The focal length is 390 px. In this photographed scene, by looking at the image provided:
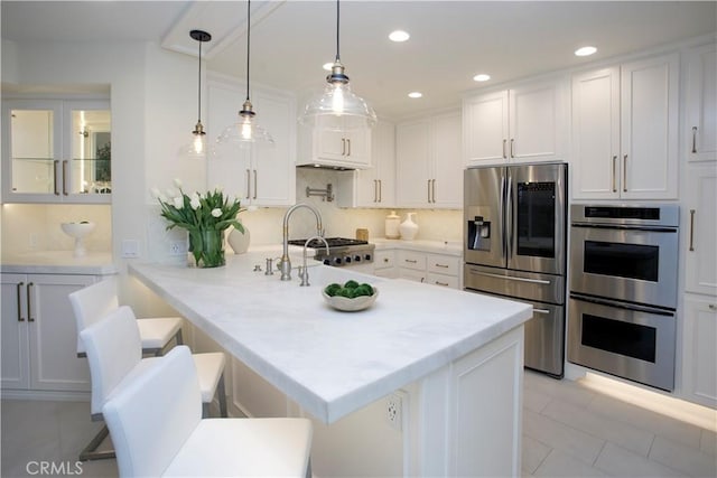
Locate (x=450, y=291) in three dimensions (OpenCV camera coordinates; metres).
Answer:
(0.45, 0.25, 1.87)

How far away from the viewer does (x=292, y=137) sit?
372 centimetres

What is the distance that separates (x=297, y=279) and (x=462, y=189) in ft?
8.03

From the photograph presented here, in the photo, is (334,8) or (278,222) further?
(278,222)

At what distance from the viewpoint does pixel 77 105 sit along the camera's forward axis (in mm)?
2836

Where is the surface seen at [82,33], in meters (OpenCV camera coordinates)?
(-1.75, -1.31, 2.45)

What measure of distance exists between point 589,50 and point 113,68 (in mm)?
3254

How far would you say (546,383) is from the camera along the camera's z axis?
3.02m

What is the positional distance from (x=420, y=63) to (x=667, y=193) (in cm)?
193

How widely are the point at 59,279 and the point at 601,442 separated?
3.55 m

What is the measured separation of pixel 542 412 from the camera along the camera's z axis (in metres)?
2.57

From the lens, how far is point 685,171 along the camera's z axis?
2523mm

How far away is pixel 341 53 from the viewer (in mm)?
2734

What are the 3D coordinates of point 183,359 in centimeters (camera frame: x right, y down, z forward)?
(-52, 36, 115)

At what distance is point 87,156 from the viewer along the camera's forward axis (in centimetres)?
286

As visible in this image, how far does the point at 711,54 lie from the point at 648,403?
233 cm

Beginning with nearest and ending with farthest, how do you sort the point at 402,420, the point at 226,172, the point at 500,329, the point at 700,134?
the point at 402,420, the point at 500,329, the point at 700,134, the point at 226,172

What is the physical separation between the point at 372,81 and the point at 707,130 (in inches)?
93.0

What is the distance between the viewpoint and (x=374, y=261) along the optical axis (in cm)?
419

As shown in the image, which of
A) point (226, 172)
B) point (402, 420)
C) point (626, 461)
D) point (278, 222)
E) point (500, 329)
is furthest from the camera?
point (278, 222)

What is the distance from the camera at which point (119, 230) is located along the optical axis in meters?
2.64

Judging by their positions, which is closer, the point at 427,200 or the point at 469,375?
the point at 469,375

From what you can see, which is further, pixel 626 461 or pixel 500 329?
pixel 626 461
